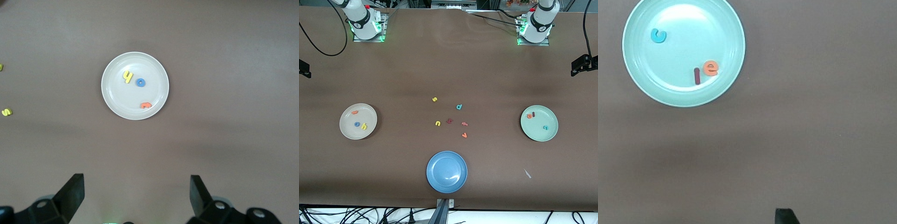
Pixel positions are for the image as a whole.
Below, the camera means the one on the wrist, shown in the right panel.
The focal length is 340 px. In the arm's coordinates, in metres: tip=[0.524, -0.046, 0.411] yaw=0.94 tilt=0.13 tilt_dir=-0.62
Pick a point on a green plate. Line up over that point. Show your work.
Green plate: at (679, 11)
Where the gripper would land: (691, 74)
Offset right in the picture ≈ -0.017 m
Offset up in the picture ≈ 0.103 m
Picture right, in the arm's axes = (cos(yaw), sin(yaw)) = (cos(0.94), sin(0.94)) = (0.590, 0.808)
Picture up, in the arm's axes = (-sin(yaw), cos(yaw)) = (-0.808, 0.590)
Move = offset right × picture right + offset up × picture up = -0.017 × (0.590, 0.808) + 0.103 × (-0.808, 0.590) = (-0.093, 0.047) m
New position = tip + move = (0.524, -0.046) + (-0.093, 0.047) = (0.431, 0.001) m
Distance to move = √((-0.093)² + 0.047²) = 0.104 m
Lined up to begin with (within 0.02 m)? 0.104 ≥ 0.02, so no
